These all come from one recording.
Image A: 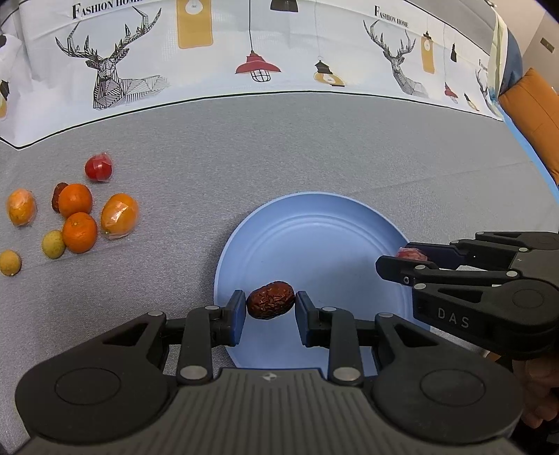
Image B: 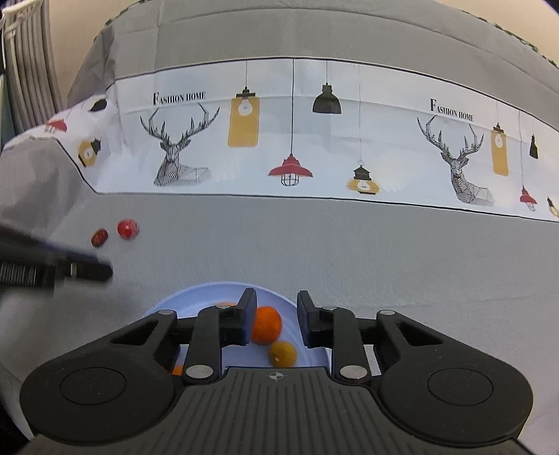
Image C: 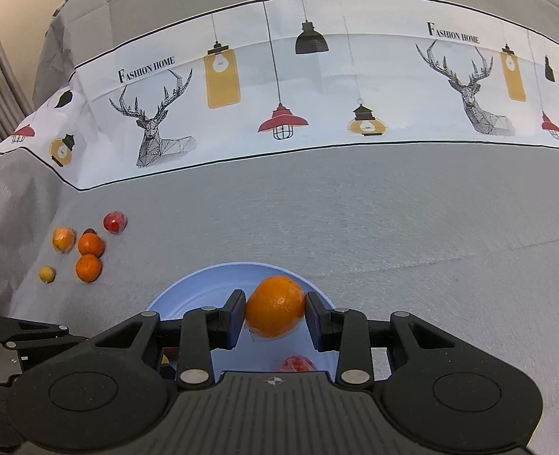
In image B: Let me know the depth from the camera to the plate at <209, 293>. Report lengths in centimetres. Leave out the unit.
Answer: 27.5
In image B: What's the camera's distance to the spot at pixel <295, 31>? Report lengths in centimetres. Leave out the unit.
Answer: 42.9
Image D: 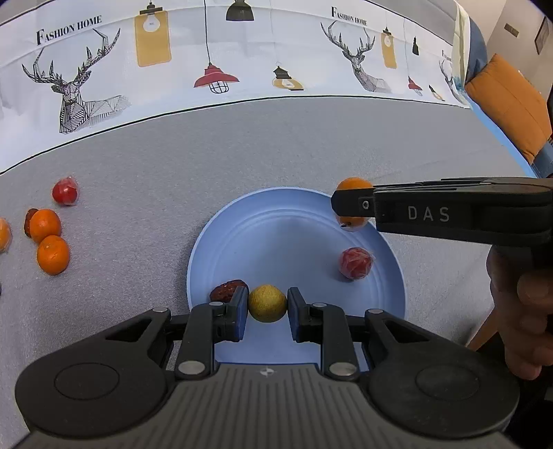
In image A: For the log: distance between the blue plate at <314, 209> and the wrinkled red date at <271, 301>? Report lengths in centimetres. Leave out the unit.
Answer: 13.0
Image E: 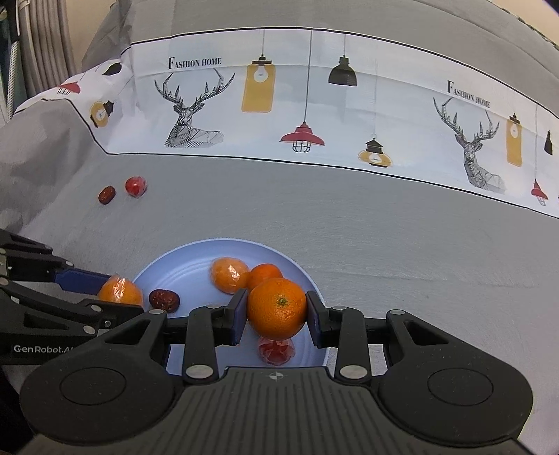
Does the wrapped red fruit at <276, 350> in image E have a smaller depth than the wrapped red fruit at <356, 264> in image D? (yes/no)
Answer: Yes
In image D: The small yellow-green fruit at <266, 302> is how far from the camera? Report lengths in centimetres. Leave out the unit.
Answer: 13.5
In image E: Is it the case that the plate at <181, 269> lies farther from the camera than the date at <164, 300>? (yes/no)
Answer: Yes
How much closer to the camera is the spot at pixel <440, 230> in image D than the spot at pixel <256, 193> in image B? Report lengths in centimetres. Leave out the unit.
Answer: 36.3
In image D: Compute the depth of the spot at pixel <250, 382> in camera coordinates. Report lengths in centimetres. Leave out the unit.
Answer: 5.5
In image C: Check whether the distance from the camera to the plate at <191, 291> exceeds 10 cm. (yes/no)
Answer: Yes
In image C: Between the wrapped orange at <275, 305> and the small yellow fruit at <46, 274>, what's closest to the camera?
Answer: wrapped orange
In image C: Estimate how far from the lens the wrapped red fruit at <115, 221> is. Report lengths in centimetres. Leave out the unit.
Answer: 33.4
